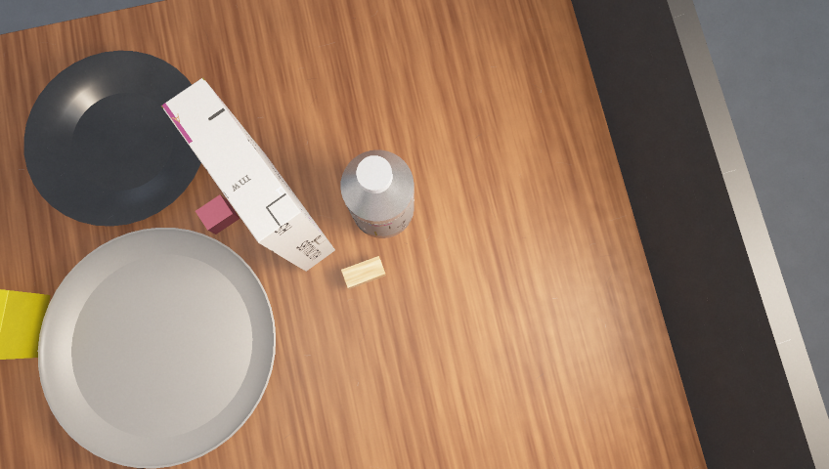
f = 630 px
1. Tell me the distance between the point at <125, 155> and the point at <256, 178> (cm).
29 centimetres
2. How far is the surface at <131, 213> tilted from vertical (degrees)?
66 degrees
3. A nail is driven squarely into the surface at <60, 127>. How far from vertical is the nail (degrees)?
23 degrees
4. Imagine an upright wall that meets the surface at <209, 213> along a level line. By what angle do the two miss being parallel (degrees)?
90 degrees
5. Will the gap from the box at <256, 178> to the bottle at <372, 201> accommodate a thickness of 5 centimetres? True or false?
false
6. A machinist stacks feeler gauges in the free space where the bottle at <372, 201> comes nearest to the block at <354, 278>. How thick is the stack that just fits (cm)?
2 centimetres
